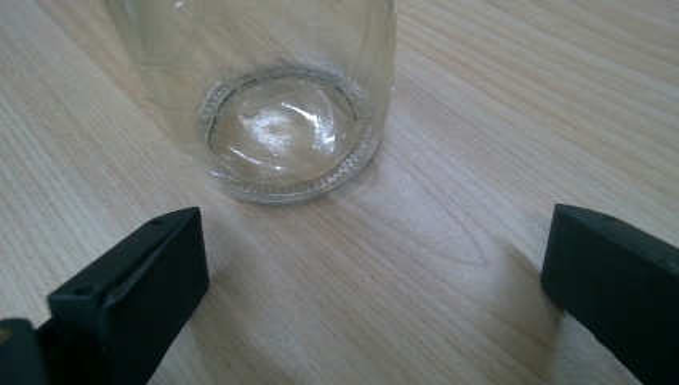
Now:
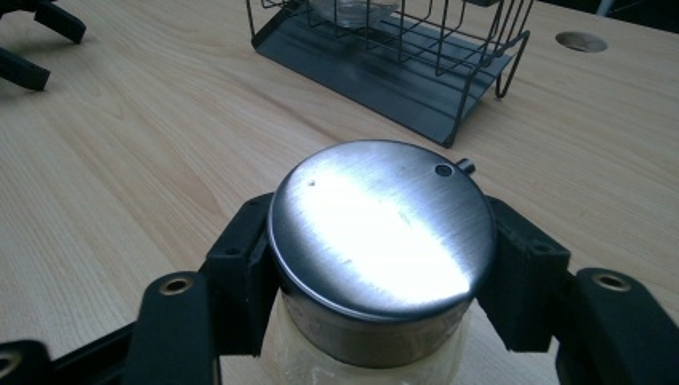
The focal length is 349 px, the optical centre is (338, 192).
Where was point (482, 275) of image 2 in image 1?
on the gripper
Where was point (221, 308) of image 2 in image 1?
on the gripper
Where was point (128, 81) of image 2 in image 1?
out of view
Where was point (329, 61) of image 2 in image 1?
out of view
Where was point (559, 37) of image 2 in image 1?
out of view
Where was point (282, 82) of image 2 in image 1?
out of view
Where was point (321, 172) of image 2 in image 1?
moved
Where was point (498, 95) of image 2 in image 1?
out of view
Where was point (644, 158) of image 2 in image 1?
out of view
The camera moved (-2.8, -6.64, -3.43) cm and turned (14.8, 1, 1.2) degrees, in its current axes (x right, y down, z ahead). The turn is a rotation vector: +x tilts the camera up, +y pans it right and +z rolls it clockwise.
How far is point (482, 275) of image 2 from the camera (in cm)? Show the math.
Match in image 1: it moves with the camera, so can't triangulate
Depth: about 6.4 cm
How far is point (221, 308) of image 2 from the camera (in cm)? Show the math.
Match in image 1: it moves with the camera, so can't triangulate
Depth: about 6.8 cm
